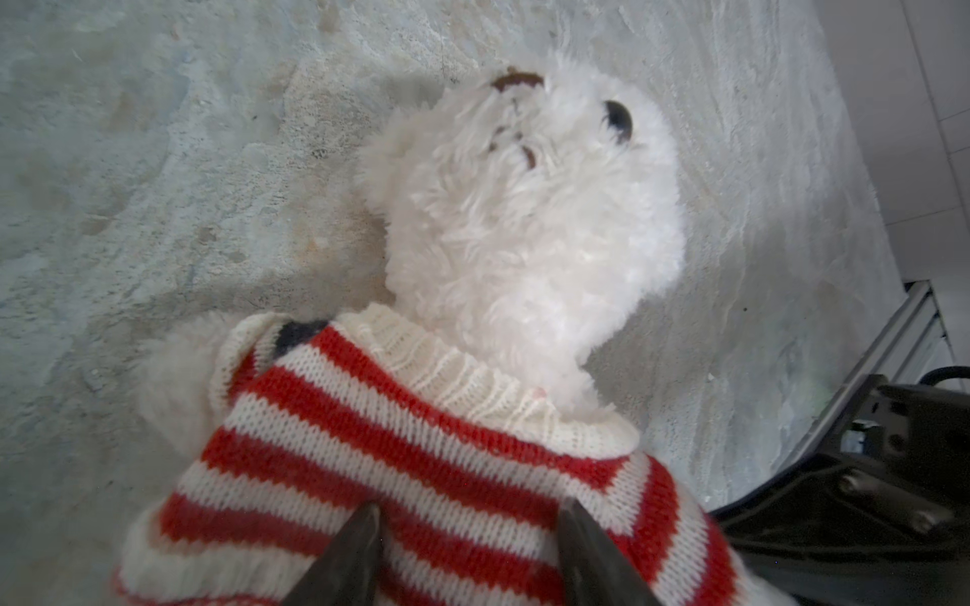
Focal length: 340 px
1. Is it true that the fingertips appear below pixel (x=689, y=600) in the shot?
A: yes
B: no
B: no
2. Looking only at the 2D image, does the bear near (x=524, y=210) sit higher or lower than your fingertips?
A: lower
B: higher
B: higher
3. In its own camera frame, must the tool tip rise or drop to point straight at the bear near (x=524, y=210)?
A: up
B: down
A: up
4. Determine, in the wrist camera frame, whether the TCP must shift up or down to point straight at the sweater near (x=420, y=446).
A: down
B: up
B: up
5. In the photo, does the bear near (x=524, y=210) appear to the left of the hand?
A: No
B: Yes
A: No
